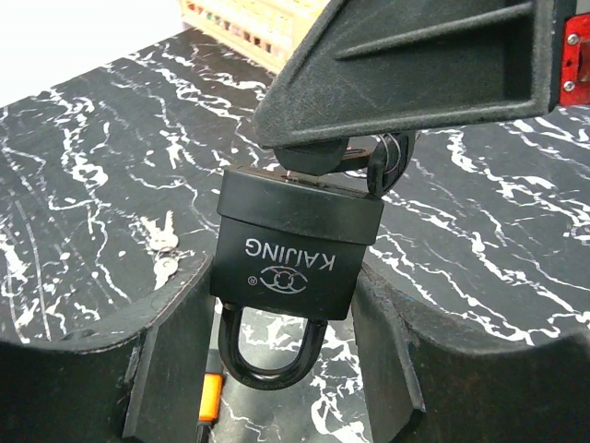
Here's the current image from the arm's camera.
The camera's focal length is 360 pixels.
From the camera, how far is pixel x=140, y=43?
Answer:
Estimated at 0.518 m.
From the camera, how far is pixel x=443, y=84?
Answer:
Estimated at 0.099 m.
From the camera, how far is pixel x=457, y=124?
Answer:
Estimated at 0.095 m.
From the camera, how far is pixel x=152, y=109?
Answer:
Estimated at 0.429 m.
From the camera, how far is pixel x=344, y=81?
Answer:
Estimated at 0.107 m.
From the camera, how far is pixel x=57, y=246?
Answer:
Estimated at 0.314 m.
